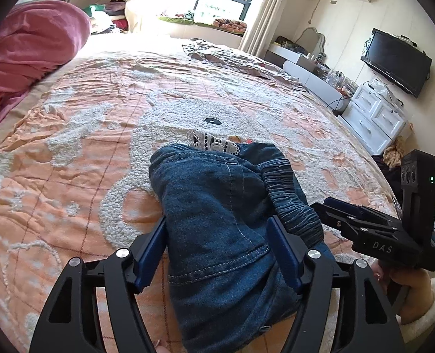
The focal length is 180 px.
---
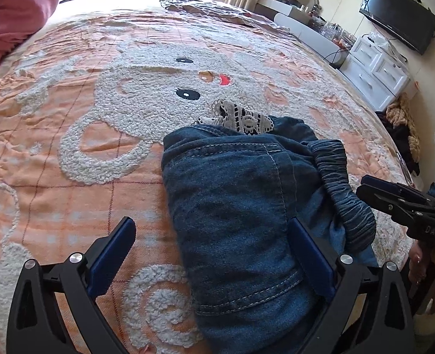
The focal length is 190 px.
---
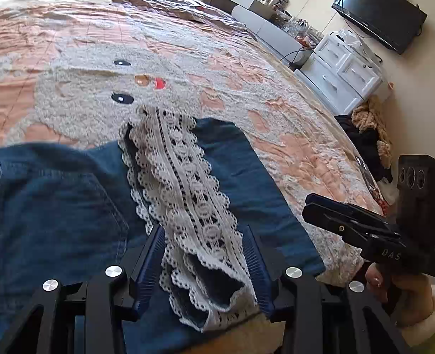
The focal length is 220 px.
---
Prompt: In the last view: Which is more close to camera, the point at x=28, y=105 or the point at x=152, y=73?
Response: the point at x=28, y=105

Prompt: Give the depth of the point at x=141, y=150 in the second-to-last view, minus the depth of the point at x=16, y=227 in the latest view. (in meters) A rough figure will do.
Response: 0.07 meters

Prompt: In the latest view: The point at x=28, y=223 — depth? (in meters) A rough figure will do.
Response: 0.10 meters

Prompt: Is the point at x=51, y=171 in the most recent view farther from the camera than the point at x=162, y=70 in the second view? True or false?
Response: false

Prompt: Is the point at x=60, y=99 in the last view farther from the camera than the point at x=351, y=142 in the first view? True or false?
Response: false

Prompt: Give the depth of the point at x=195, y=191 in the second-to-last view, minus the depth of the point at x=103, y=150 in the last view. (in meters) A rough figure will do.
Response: -0.07 meters

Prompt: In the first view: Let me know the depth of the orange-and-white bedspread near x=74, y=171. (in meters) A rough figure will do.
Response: 0.16 meters

